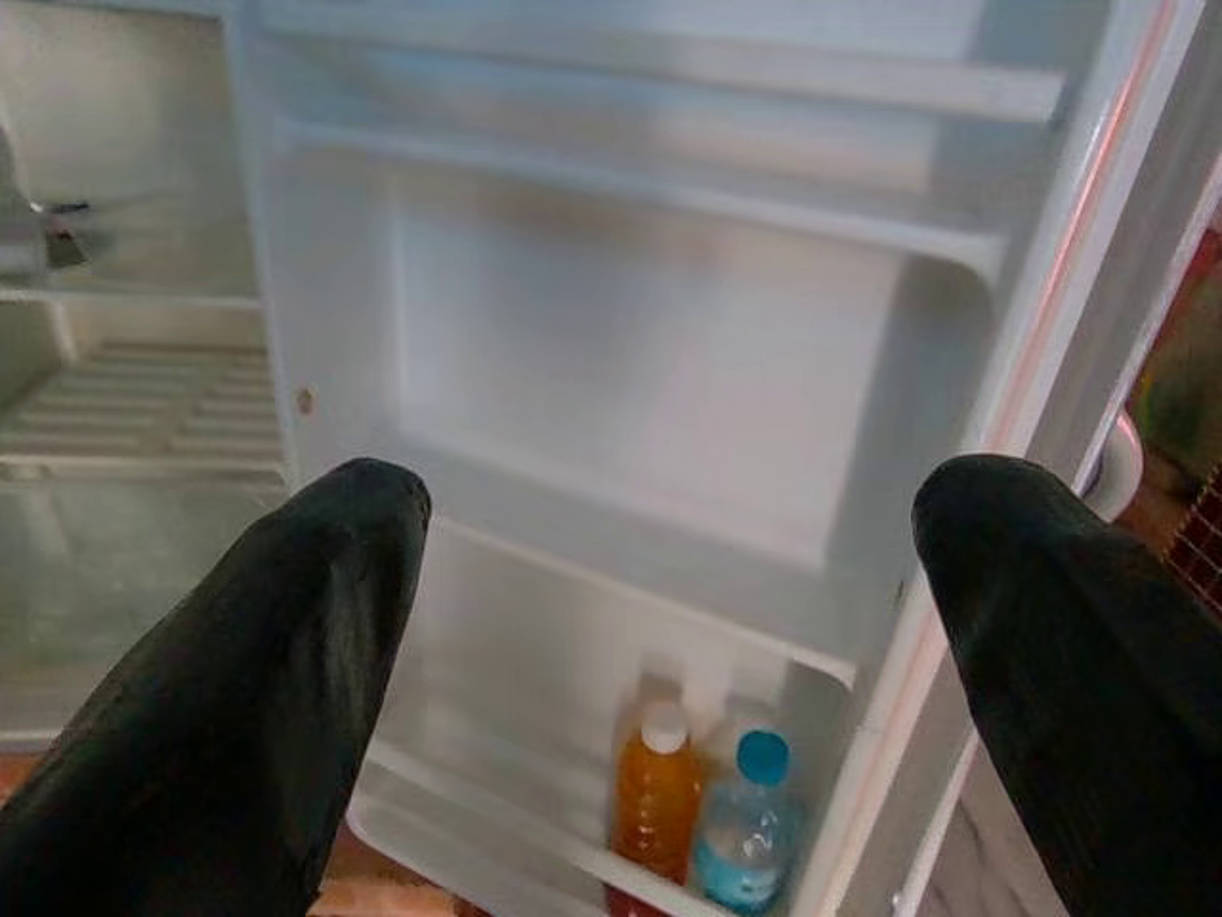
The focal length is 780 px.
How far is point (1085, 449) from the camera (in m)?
0.252
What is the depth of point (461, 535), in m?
0.420
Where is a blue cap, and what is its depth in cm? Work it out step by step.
Position in the image: (760, 749)
Opposite edges: (758, 784), (767, 731)
Size in the image = √((767 - 758)² + (784 - 731)²) = 54 px
True size ≈ 3.0 cm
Distance = focal length · true size / size in the image = 780 · 3.0 / 54 = 43.3 cm
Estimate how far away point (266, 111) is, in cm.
33.3
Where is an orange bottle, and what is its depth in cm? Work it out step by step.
Position in the image: (659, 774)
Opposite edges: (651, 869), (666, 702)
Size in the image = √((666 - 651)² + (869 - 702)²) = 168 px
True size ≈ 10.5 cm
Distance = focal length · true size / size in the image = 780 · 10.5 / 168 = 48.8 cm
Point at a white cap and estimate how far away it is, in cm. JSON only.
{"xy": [663, 725], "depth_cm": 50.0}
